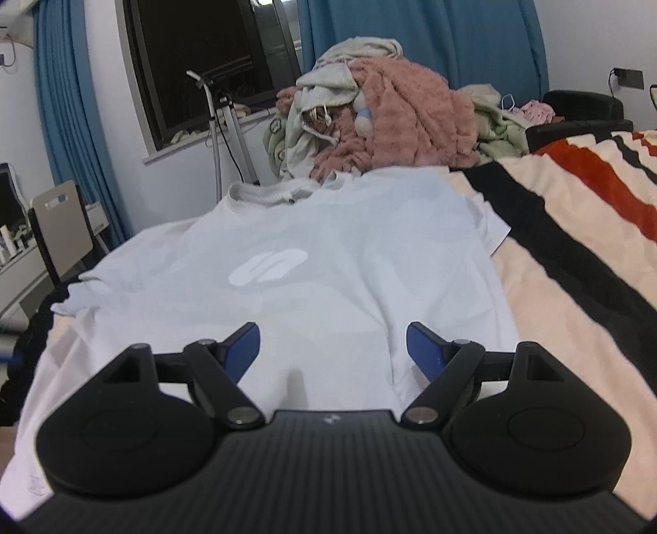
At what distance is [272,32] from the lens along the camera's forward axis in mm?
1360

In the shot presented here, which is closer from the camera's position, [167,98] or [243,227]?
[243,227]

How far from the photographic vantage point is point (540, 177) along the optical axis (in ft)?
1.313

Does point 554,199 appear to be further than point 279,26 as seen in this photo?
No

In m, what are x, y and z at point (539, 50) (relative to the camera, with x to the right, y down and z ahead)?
(1.259, -1.238, 1.223)

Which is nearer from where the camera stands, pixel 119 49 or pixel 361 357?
pixel 361 357

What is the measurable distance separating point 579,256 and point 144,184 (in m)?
1.959

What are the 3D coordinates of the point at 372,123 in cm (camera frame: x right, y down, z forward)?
(12.9, -42.6, 94.0)

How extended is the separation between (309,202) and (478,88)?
1302 millimetres

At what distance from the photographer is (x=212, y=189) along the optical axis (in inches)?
62.82

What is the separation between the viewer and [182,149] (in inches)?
58.85

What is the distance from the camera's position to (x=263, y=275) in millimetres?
339

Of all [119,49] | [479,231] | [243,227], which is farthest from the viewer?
[119,49]

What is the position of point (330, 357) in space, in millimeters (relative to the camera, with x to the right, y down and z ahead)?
(-2, 77, 217)

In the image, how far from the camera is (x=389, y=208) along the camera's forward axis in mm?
364

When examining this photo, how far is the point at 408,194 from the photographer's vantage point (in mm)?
367

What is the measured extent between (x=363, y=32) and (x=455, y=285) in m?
1.504

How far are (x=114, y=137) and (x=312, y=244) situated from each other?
5.880 ft

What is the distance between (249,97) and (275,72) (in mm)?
207

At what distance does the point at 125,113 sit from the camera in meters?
1.353

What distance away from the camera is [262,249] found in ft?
1.292

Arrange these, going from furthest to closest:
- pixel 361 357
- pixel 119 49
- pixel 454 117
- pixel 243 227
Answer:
pixel 119 49 → pixel 454 117 → pixel 243 227 → pixel 361 357

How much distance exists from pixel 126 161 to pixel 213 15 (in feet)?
3.320
